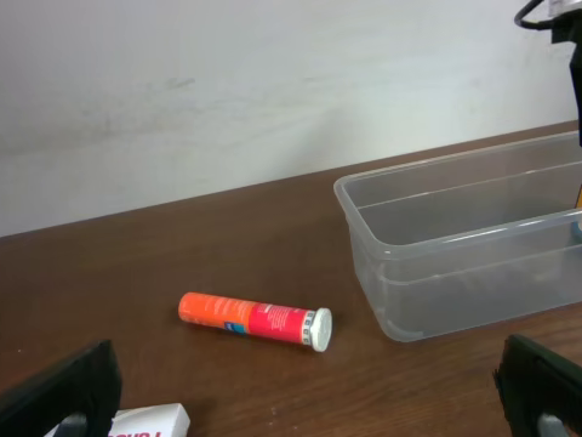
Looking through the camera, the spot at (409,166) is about 363 mm away.
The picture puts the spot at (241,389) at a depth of 300 mm.
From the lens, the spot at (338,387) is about 286 mm away.
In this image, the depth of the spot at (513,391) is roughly 86 mm.
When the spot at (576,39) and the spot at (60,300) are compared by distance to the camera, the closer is the spot at (576,39).
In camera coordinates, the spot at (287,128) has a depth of 615 mm.
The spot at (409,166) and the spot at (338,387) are 203 mm apart.
